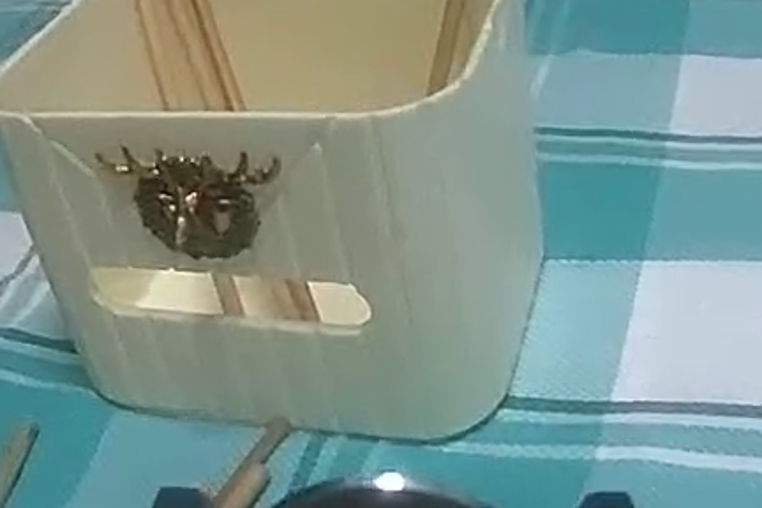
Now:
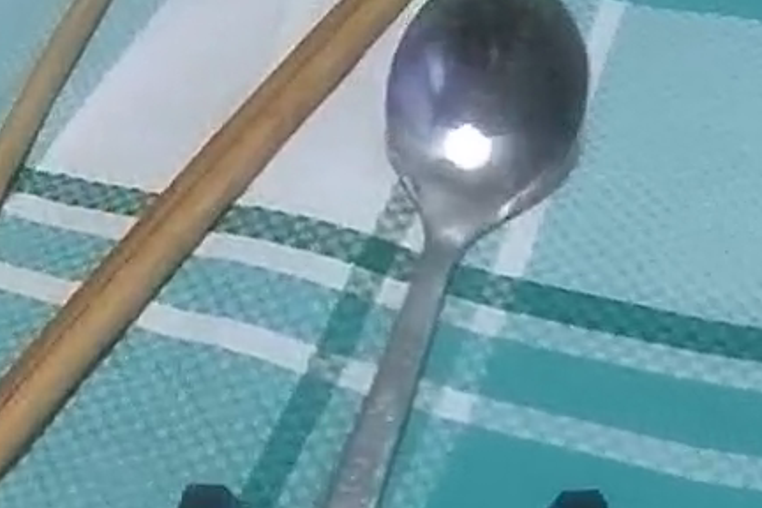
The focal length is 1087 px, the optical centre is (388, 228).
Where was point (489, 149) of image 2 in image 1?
out of view
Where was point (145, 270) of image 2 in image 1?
out of view
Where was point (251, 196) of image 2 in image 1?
out of view
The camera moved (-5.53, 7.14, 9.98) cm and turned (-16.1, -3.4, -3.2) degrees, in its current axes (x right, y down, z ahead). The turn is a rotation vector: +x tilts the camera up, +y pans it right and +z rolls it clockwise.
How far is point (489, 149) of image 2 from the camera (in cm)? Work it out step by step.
Match in image 1: out of view, so can't triangulate
Depth by eye: about 18.4 cm
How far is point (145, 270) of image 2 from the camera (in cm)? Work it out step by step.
Match in image 1: out of view, so can't triangulate
Depth by eye: about 18.6 cm
